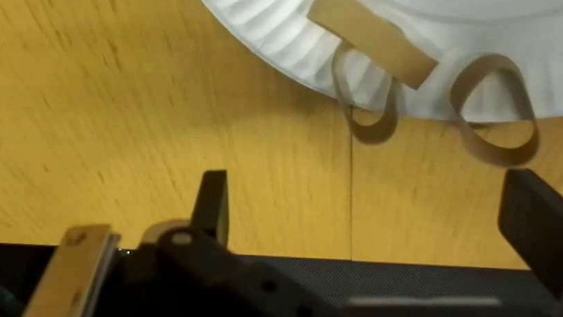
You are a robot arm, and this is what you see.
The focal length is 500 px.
- depth reading for point x=396, y=32: 0.18 m
- point x=494, y=295 or point x=280, y=109 farther away: Point x=494, y=295
- point x=374, y=54 distance from viewpoint: 0.18 m
- true distance point x=40, y=60 to point x=290, y=207: 0.17 m
- distant one of point x=355, y=4, point x=40, y=60: Point x=40, y=60
- viewer distance to point x=290, y=207: 0.32 m
